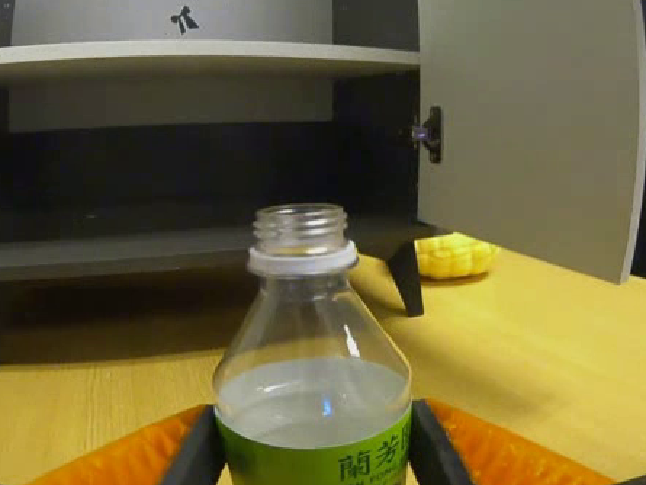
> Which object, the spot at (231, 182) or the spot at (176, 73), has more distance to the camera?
The spot at (231, 182)
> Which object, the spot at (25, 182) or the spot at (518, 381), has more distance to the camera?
The spot at (25, 182)
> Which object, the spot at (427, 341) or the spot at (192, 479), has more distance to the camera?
The spot at (427, 341)
